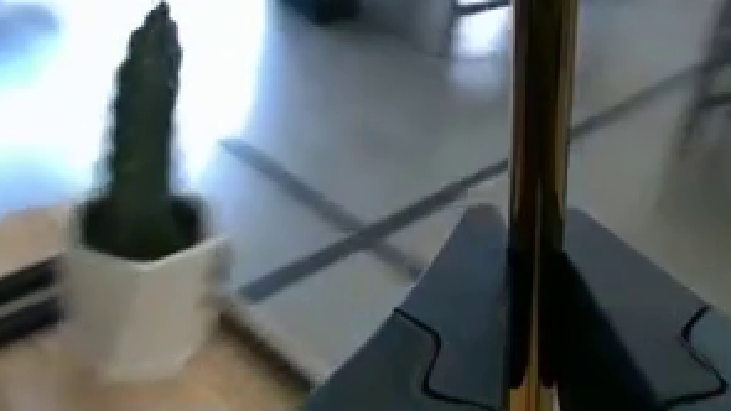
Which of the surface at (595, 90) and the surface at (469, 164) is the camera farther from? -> the surface at (595, 90)
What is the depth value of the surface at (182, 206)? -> 2.6 ft
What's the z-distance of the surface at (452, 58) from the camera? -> 11.9 ft
